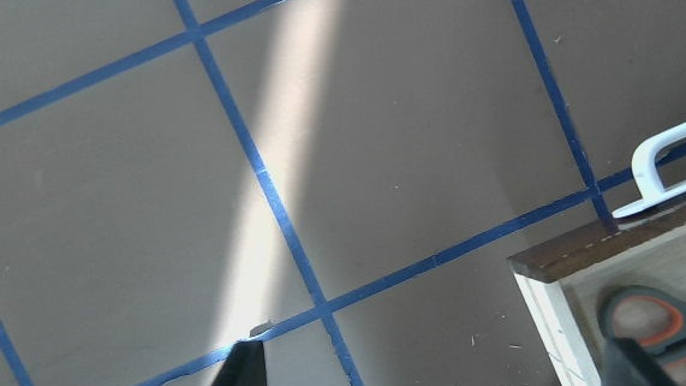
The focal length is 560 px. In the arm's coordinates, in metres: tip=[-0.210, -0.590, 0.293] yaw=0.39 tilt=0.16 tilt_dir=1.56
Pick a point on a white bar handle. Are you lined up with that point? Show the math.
White bar handle: pixel (652, 190)
Spot straight below the gripper: (394, 236)
Gap right in the picture: about 0.133 m
Gap up in the picture: about 0.037 m
Picture right, in the arm's axes = (cos(yaw), sin(yaw)) = (cos(0.39), sin(0.39)) = (0.925, 0.380)
Picture up, in the arm's axes = (-sin(yaw), cos(yaw)) = (-0.380, 0.925)
Move = gap right * picture right + gap up * picture up = 0.133 * (0.925, 0.380) + 0.037 * (-0.380, 0.925) = (0.109, 0.085) m
New position = tip + move = (-0.210, -0.590) + (0.109, 0.085) = (-0.101, -0.505) m
Length of the move = sqrt(0.109^2 + 0.085^2) = 0.138 m
Lined up (within 0.02 m)? 0.138 >= 0.02, so no
